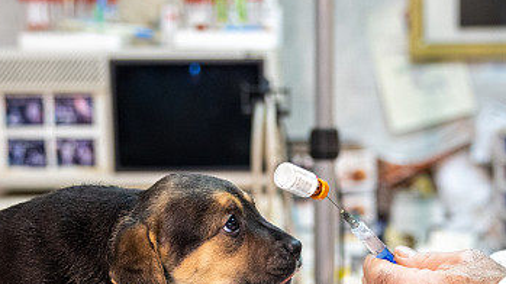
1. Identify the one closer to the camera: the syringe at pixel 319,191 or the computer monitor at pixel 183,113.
syringe
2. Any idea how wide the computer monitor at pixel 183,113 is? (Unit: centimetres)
26.9
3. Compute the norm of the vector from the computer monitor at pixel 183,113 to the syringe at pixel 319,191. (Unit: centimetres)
139.6
